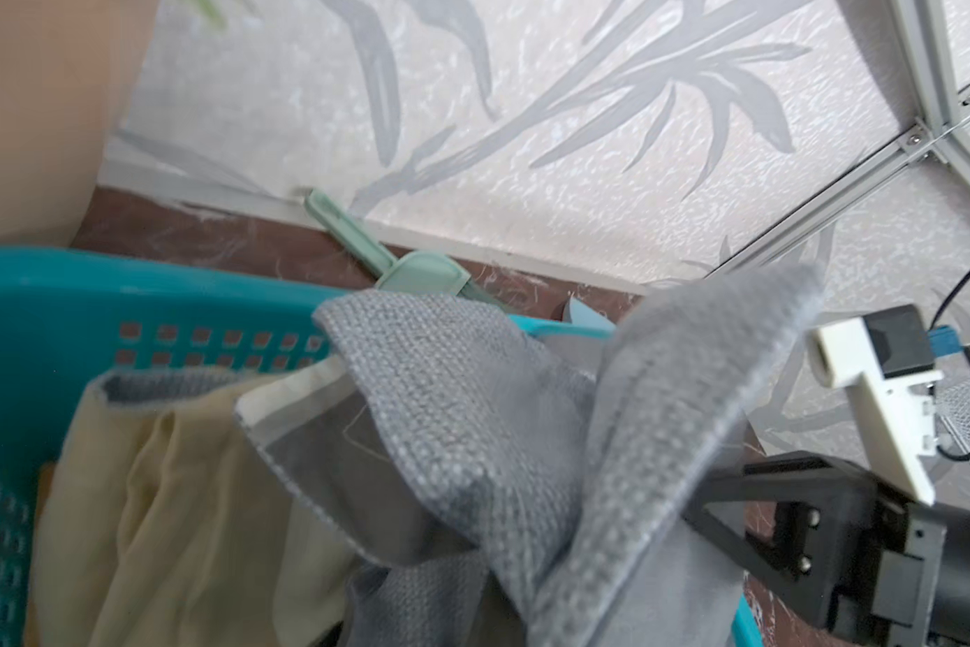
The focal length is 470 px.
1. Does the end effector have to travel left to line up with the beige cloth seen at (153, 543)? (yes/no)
Yes.
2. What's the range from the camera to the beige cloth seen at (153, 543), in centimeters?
12 cm.
